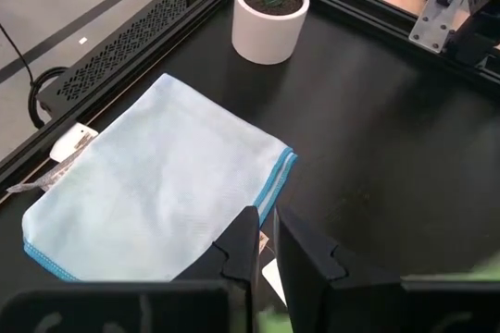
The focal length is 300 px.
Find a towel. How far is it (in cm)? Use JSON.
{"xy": [180, 165], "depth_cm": 30.3}
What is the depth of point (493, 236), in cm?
33.8
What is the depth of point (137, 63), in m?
0.392
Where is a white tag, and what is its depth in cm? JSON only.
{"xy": [80, 133], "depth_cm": 34.0}
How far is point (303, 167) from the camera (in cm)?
35.7
